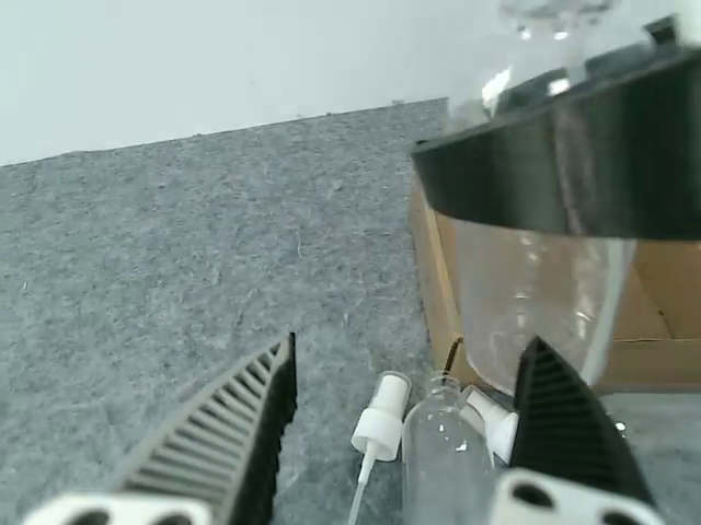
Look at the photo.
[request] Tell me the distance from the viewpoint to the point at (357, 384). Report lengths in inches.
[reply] 10.1
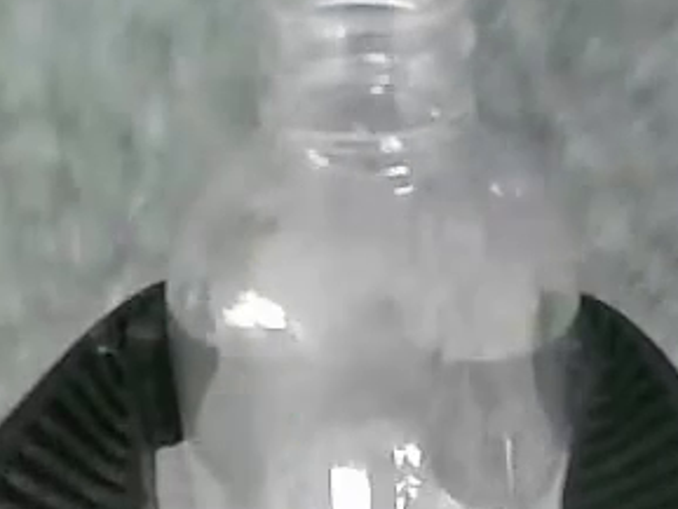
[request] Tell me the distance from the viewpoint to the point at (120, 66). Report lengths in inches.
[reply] 5.3
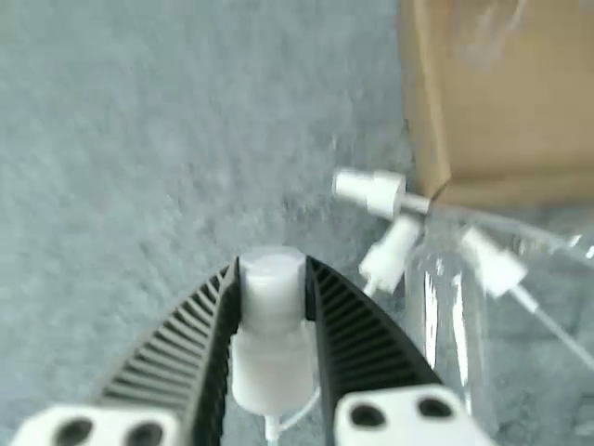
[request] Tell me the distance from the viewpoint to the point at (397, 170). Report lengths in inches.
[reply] 10.7
